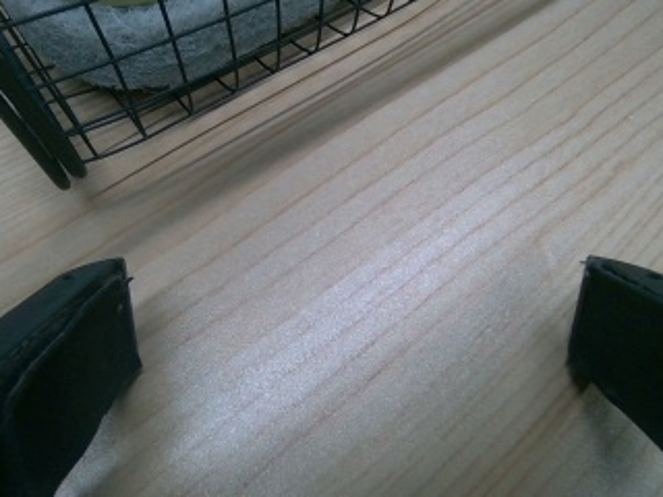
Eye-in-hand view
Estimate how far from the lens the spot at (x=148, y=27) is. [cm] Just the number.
10.3
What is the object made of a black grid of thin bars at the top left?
A wire basket
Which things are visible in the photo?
The photo shows a black wire basket holding a fuzzy blue-grey item, a light wood-grain surface, and two dark gripper fingers.
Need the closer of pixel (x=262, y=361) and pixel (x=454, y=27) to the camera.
pixel (x=262, y=361)
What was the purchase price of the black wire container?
The photo does not show its price, so I cannot tell.
